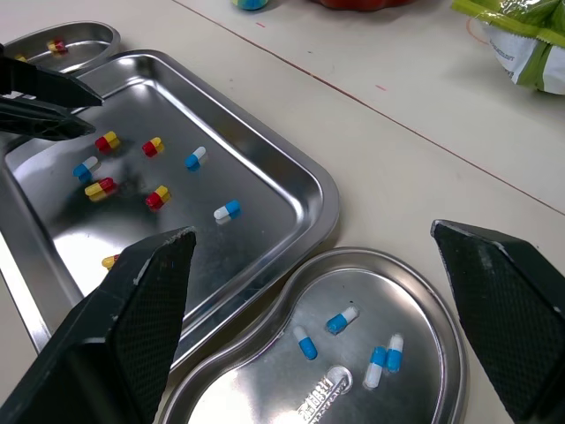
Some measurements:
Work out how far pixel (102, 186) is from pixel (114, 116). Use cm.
roughly 9.5 centimeters

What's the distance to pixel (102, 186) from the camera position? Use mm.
About 278 millimeters.

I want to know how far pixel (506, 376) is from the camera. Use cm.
About 7.2 centimeters.

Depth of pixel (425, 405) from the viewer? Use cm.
Around 17.8 centimeters.

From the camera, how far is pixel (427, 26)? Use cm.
The depth is 39.4 centimeters.

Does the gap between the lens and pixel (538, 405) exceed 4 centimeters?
Yes.

